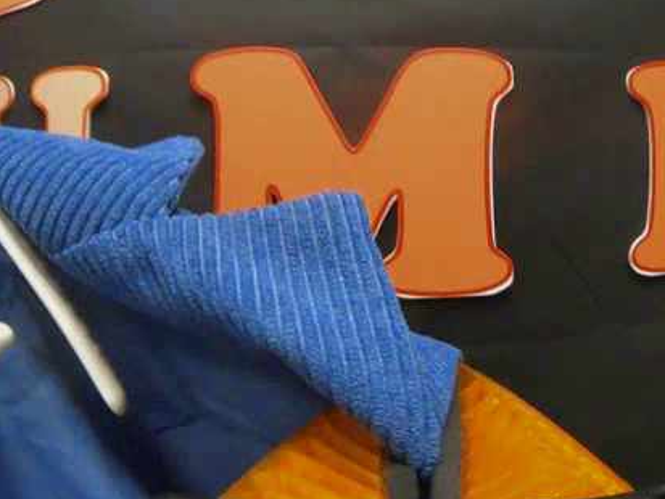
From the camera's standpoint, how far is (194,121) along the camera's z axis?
55.3 cm

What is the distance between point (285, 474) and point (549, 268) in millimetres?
516

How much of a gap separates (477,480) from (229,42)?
57.5 centimetres

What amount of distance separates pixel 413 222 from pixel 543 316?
197 millimetres

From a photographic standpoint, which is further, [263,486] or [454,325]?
[454,325]

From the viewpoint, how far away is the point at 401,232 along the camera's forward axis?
55.2cm

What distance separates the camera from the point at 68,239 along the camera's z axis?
133mm

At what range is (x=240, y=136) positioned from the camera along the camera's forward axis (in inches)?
21.62

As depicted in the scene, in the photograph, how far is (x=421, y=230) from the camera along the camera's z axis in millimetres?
550

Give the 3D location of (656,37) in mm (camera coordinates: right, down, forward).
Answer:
(410, -291, 505)

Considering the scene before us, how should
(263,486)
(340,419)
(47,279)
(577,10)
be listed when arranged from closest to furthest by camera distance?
(263,486) < (340,419) < (47,279) < (577,10)

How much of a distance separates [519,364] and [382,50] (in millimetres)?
442

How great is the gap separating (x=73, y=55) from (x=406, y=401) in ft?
2.133

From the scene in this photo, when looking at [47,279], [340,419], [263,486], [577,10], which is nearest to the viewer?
[263,486]

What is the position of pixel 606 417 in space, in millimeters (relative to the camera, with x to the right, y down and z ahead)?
(331, 265, 564)

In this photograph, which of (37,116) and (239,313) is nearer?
(239,313)

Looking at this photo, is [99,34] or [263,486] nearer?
[263,486]

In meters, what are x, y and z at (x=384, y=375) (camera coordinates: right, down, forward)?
(0.011, 0.034, 0.117)

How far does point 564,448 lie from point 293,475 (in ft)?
0.188

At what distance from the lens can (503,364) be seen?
567 mm

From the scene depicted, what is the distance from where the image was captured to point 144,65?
21.87 inches

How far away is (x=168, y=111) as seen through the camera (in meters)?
0.555

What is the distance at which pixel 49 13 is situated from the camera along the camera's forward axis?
0.565m
